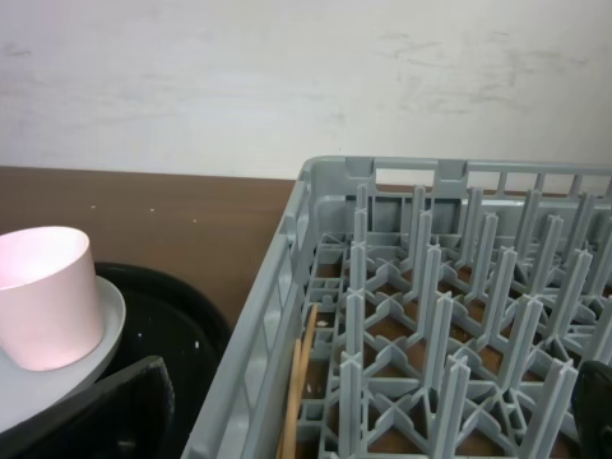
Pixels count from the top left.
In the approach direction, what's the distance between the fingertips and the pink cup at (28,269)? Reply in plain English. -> The gripper's remaining advance to be level with the pink cup at (28,269) is 18.7 centimetres.
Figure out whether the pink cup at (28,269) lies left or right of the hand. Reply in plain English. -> To reach the pink cup at (28,269), the hand has to go left.
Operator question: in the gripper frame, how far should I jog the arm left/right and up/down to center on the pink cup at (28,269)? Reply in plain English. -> To center the pink cup at (28,269) on the tool axis, the gripper moves 24.9 centimetres left and 8.2 centimetres down.
